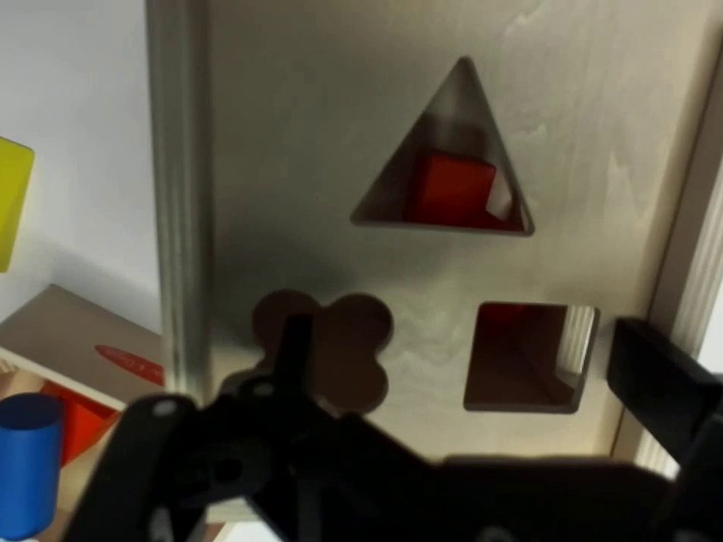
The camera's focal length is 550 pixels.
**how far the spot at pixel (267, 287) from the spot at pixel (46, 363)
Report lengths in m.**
about 0.133 m

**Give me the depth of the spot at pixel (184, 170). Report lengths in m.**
about 0.120 m

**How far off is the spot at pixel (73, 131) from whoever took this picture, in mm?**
about 245 mm

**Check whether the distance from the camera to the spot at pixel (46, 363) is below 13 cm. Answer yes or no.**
no

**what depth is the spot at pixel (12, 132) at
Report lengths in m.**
about 0.244 m

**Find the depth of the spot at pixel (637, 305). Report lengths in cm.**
about 14.8 cm

